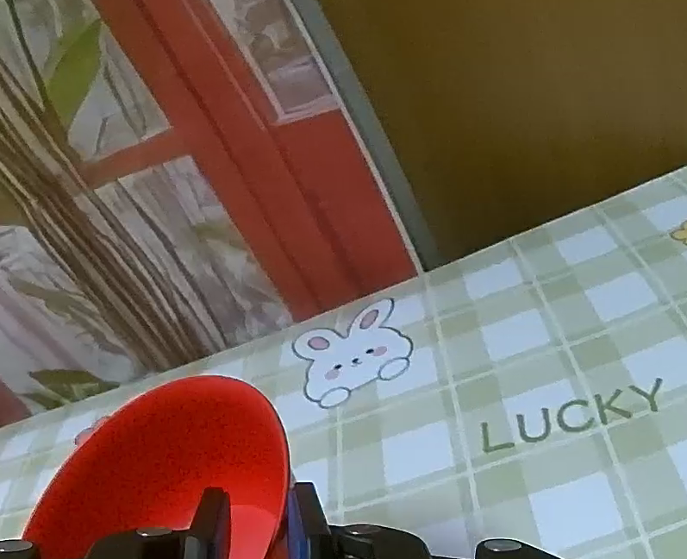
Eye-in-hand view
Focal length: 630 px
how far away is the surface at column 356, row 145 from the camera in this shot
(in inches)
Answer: 17.0 in or so.
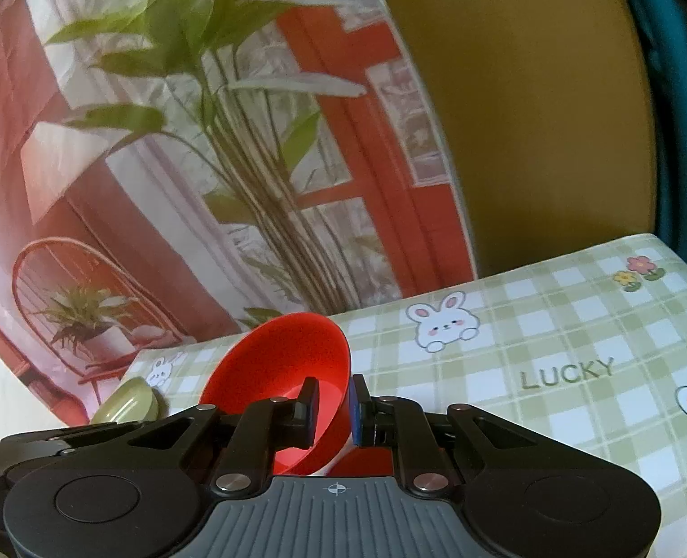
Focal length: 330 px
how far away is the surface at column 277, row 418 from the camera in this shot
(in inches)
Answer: 3.5 in or so.
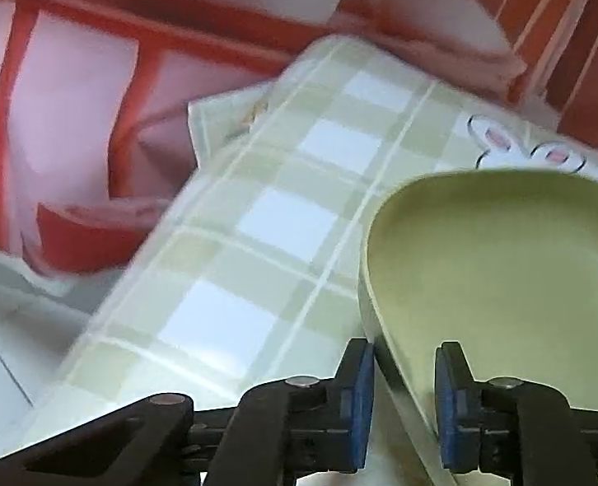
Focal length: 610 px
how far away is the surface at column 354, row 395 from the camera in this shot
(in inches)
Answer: 4.2 in or so.
